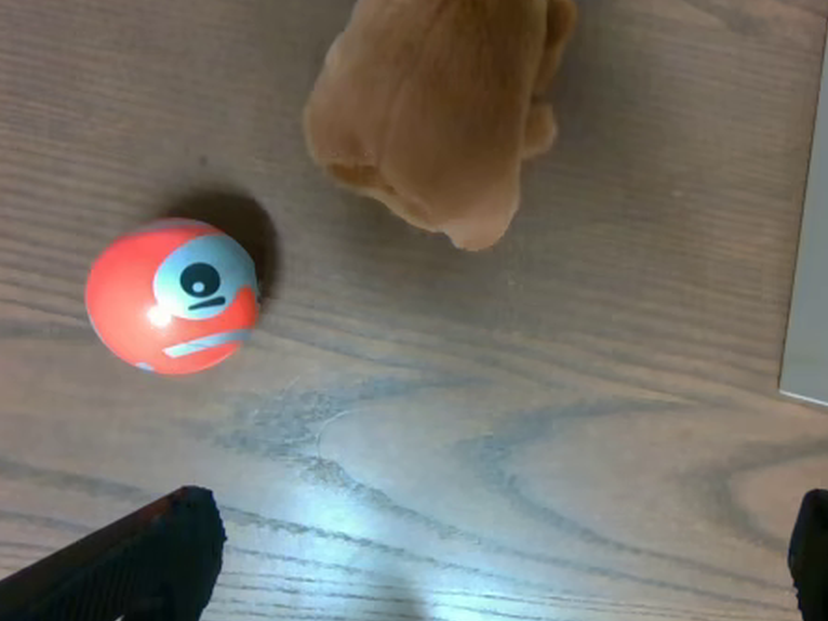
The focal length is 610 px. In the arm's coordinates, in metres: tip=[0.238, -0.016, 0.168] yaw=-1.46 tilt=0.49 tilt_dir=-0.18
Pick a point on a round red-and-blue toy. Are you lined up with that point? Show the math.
Round red-and-blue toy: pixel (172, 277)
Spot straight below the gripper: (438, 383)
Gap right in the image ~ -0.095 m
Gap up in the image ~ 0.044 m
Image right, in the arm's axes = (cos(yaw), sin(yaw)) = (cos(-1.46), sin(-1.46)) = (0.111, -0.994)
Image up, in the arm's axes = (-sin(yaw), cos(yaw)) = (0.994, 0.111)
Move = gap right * image right + gap up * image up = -0.095 * (0.111, -0.994) + 0.044 * (0.994, 0.111) = (0.033, 0.099) m
Target = tip + move = (0.238, -0.016) + (0.033, 0.099) = (0.271, 0.083) m
Distance to move = sqrt(0.033**2 + 0.099**2) = 0.104 m
Lined up (within 0.02 m)? 0.104 >= 0.02, so no
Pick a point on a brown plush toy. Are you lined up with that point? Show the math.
Brown plush toy: pixel (428, 119)
Spot straight below the gripper: (438, 383)
Gap right in the image ~ -0.008 m
Gap up in the image ~ 0.097 m
Image right, in the arm's axes = (cos(yaw), sin(yaw)) = (cos(-1.46), sin(-1.46)) = (0.111, -0.994)
Image up, in the arm's axes = (-sin(yaw), cos(yaw)) = (0.994, 0.111)
Move = gap right * image right + gap up * image up = -0.008 * (0.111, -0.994) + 0.097 * (0.994, 0.111) = (0.096, 0.019) m
Target = tip + move = (0.238, -0.016) + (0.096, 0.019) = (0.334, 0.003) m
Distance to move = sqrt(0.096**2 + 0.019**2) = 0.098 m
Lined up (within 0.02 m)? 0.098 >= 0.02, so no
